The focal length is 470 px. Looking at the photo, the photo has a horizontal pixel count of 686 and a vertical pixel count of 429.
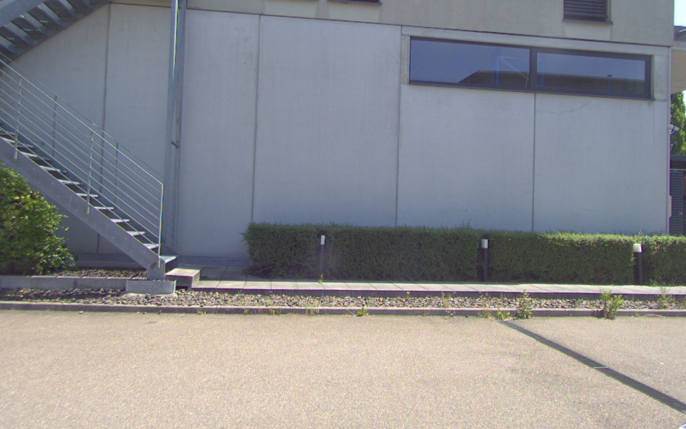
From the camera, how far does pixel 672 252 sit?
29.7ft

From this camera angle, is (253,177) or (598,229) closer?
(253,177)

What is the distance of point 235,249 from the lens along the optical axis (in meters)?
9.09

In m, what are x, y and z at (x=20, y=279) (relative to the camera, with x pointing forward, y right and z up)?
(6.41, -4.53, -0.88)

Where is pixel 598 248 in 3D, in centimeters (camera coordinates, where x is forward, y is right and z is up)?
(887, 459, -58)

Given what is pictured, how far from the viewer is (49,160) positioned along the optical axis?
727cm

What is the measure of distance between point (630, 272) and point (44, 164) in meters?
10.3

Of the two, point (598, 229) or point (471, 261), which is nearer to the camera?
point (471, 261)

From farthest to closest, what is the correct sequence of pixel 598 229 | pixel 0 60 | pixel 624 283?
pixel 598 229 → pixel 624 283 → pixel 0 60

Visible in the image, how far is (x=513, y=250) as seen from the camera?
861 cm

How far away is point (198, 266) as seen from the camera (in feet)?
28.3

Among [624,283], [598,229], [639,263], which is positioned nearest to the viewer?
[624,283]

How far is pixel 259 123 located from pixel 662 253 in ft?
25.7

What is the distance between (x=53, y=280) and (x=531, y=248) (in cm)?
776

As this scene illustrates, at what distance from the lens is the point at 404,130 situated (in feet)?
31.3

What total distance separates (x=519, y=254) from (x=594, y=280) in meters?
1.54

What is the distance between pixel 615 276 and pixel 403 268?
3.95 m

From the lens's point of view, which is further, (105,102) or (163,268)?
(105,102)

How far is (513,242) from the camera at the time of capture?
339 inches

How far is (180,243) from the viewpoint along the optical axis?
29.3 feet

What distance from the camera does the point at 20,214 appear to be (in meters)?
6.77

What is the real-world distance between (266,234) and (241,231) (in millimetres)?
1352

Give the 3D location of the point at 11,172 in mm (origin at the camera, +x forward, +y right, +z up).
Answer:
(6419, -4706, 575)
